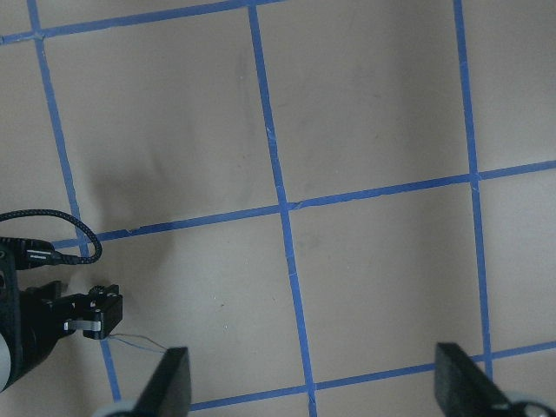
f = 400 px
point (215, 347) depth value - 513 mm
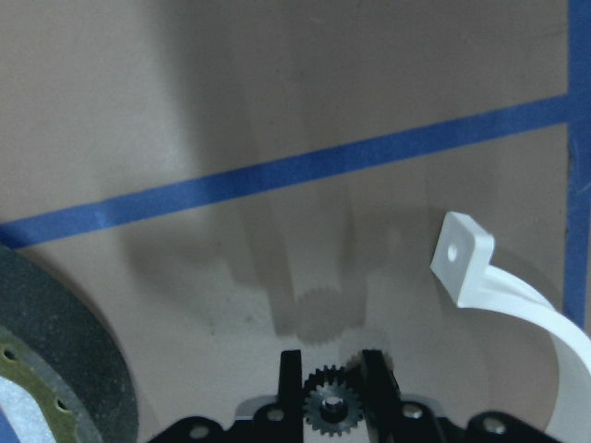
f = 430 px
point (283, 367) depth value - 143 mm
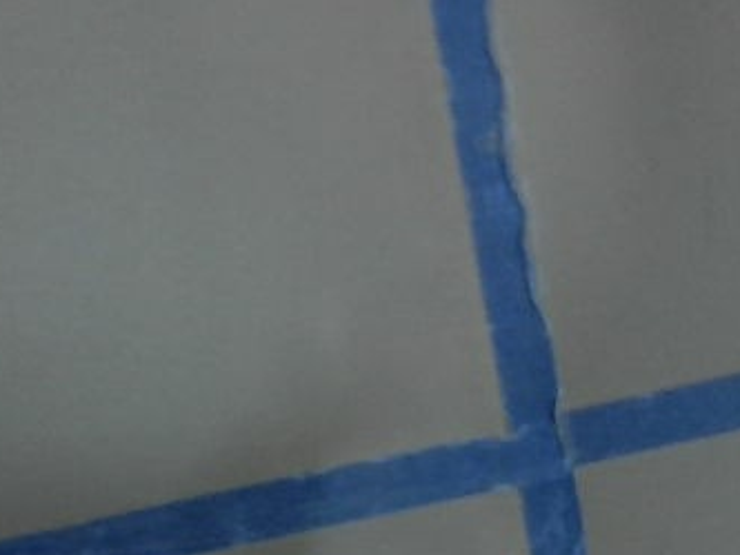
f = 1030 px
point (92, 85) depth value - 166 mm
